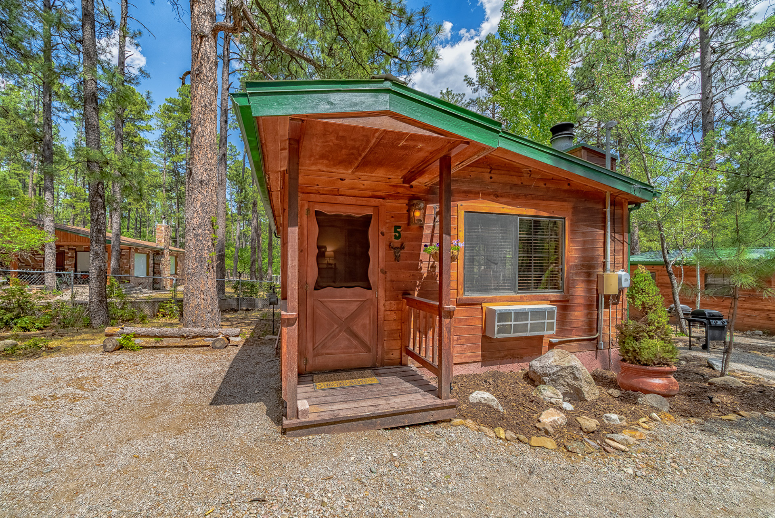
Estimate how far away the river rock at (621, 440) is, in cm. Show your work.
Edge pixels: (606, 433), (636, 444)
Physical size ≈ 27.6 cm
Size in the image = √((636 - 606)² + (444 - 433)²) = 32 px
Focal length ≈ 310 px
Depth = focal length · physical size / size in the image = 310 · 27.6 / 32 = 267.4 cm
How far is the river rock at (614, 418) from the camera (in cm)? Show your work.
Edge pixels: (602, 416), (625, 422)
Physical size ≈ 23.1 cm
Size in the image = √((625 - 602)² + (422 - 416)²) = 24 px
Depth = focal length · physical size / size in the image = 310 · 23.1 / 24 = 298.4 cm
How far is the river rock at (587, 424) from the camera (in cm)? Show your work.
Edge pixels: (577, 421), (598, 421)
Physical size ≈ 18.8 cm
Size in the image = 598 - 577 = 21 px
Depth = focal length · physical size / size in the image = 310 · 18.8 / 21 = 277.5 cm
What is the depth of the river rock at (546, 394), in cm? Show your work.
Edge pixels: (536, 387), (563, 401)
Physical size ≈ 33.8 cm
Size in the image = √((563 - 536)² + (401 - 387)²) = 30 px
Depth = focal length · physical size / size in the image = 310 · 33.8 / 30 = 349.3 cm
